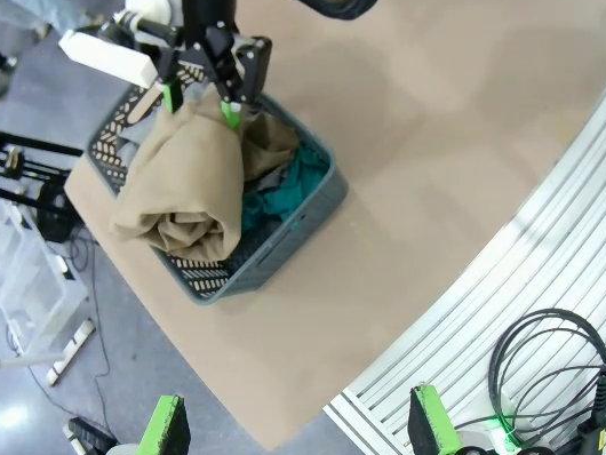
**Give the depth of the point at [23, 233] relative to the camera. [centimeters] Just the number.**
146.0

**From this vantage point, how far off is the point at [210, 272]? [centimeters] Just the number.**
51.8

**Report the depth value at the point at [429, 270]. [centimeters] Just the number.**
49.2

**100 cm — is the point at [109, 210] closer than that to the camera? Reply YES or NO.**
YES.

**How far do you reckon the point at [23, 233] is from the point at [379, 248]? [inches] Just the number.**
62.1

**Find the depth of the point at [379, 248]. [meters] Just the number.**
0.514

